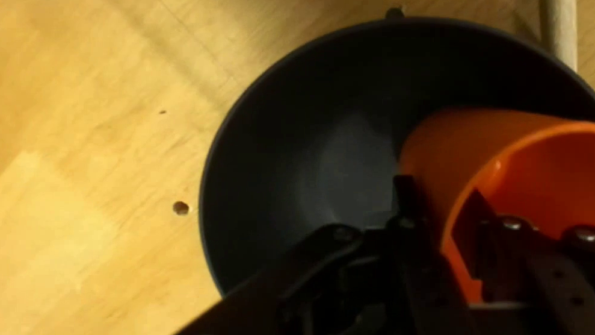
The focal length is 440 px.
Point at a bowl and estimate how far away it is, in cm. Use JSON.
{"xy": [281, 134], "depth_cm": 20.4}
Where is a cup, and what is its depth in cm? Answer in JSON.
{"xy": [576, 176], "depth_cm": 18.4}
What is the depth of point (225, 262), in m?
0.20
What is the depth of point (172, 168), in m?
0.25
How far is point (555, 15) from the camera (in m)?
0.19
